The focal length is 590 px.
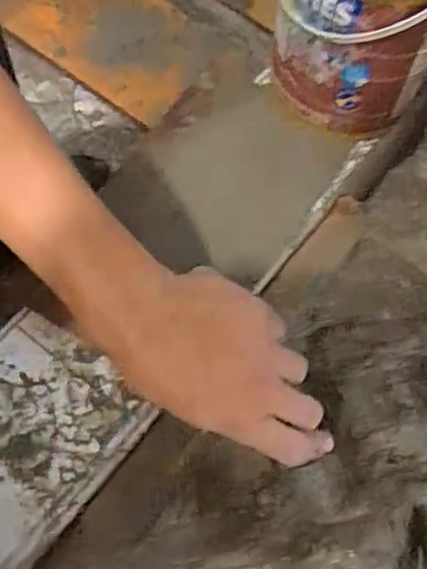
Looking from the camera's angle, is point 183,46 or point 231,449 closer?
point 231,449

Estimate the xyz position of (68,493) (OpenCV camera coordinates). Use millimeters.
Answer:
(-120, 172, 490)

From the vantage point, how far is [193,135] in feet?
2.227

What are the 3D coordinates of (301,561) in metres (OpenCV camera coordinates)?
(0.078, 0.244, 0.518)

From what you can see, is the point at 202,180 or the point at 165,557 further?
the point at 202,180

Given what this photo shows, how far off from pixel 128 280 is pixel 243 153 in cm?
39.8

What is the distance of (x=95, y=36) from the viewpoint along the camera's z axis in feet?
3.436

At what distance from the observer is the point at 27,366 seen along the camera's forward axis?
1.765 feet

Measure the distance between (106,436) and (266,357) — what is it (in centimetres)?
21.6

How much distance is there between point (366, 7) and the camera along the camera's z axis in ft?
1.660

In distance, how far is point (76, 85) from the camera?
93.6 centimetres

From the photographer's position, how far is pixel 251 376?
350 mm

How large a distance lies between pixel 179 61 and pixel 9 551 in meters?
0.771

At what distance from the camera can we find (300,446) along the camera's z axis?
1.195ft

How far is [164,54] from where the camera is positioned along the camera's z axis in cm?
100.4

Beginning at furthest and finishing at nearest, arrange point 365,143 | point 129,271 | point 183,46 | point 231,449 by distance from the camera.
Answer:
point 183,46
point 365,143
point 231,449
point 129,271

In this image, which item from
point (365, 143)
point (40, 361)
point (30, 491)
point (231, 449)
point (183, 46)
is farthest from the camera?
point (183, 46)

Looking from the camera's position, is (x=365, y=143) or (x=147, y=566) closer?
(x=147, y=566)

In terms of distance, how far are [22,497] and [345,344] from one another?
0.349 metres

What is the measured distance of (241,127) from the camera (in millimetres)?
685

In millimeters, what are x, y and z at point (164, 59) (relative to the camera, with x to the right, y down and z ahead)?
(-81, -375, 1003)

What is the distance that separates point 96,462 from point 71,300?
23.2cm

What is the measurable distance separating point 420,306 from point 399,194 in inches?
9.31
